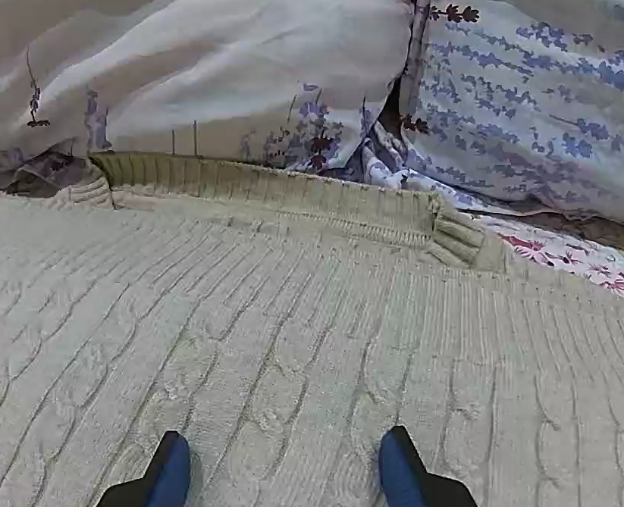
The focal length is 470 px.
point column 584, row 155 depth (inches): 8
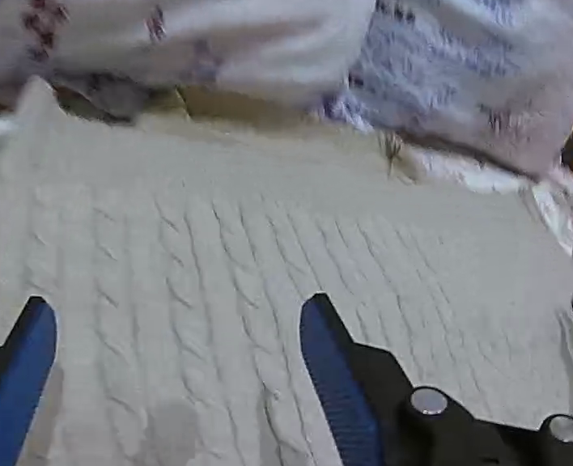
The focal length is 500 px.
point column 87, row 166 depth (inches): 8
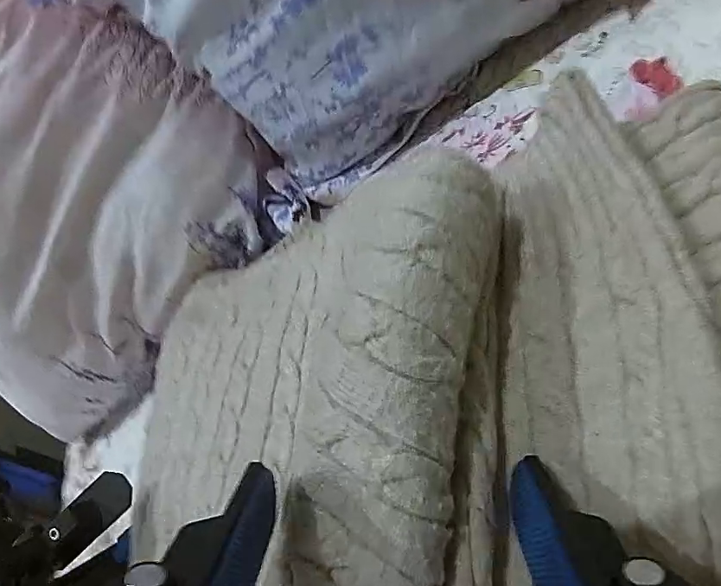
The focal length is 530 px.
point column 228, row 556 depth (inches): 3
